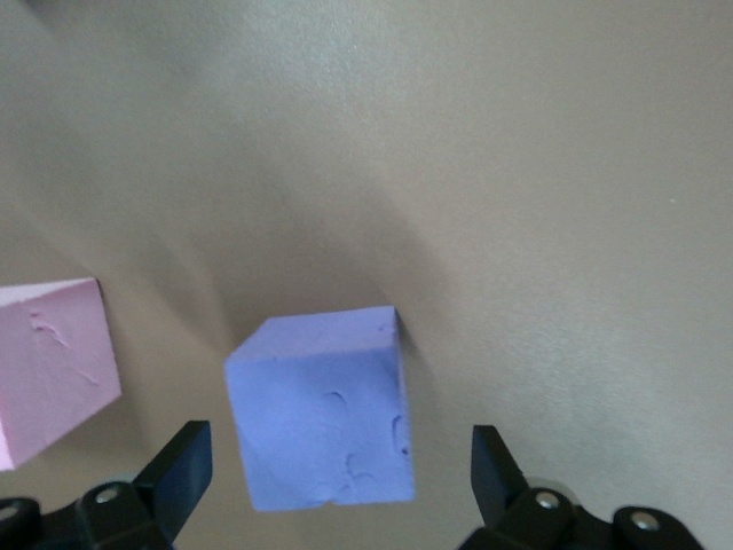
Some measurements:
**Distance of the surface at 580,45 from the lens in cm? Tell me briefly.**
Its depth is about 18.1 cm.

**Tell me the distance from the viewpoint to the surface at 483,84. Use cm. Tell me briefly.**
The camera is 18.6 cm from the surface at 483,84.

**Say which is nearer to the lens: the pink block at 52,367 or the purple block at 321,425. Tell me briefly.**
The purple block is the nearer one.

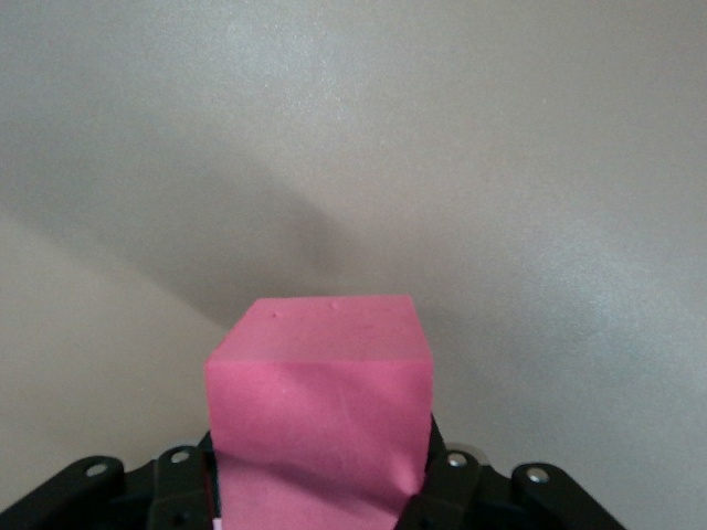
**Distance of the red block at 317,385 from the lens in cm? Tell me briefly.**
Its depth is about 11.1 cm.

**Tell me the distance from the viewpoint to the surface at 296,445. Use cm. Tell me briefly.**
The camera is 11.5 cm from the surface at 296,445.

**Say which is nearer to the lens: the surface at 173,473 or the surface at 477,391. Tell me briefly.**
The surface at 173,473 is the nearer one.

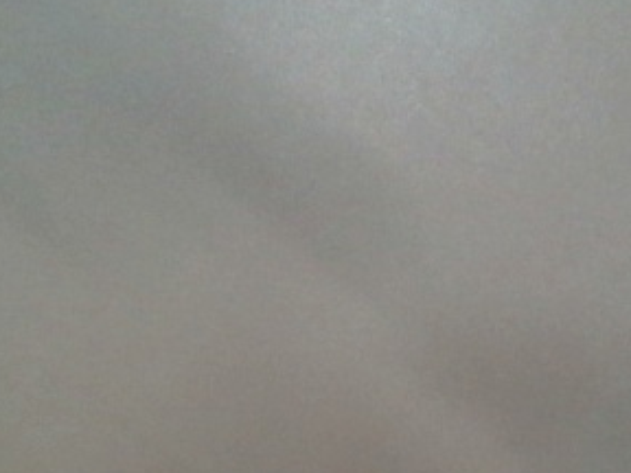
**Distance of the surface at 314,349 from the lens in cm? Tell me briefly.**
Its depth is about 30.9 cm.

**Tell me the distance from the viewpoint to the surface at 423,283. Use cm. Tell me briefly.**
The camera is 29.8 cm from the surface at 423,283.

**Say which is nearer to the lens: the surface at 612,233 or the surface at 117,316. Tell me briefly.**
The surface at 612,233 is the nearer one.

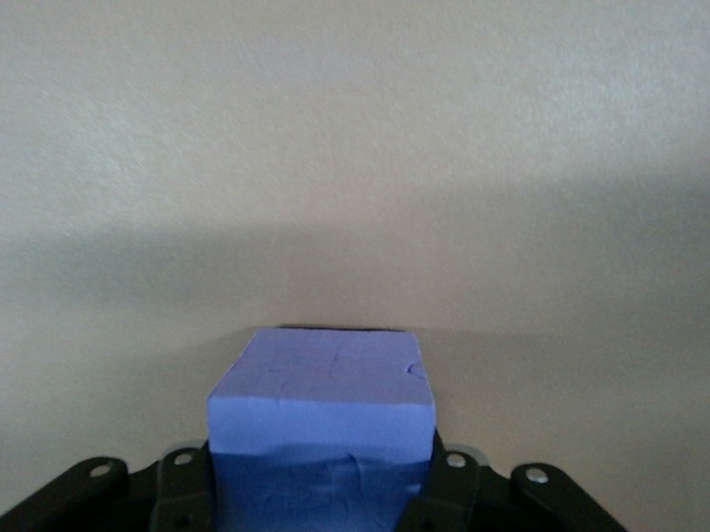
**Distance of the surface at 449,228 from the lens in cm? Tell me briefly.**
Its depth is about 16.0 cm.

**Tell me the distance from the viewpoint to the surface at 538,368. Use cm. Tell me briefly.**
The camera is 17.0 cm from the surface at 538,368.

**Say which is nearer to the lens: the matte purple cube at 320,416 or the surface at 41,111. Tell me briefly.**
The matte purple cube at 320,416 is the nearer one.

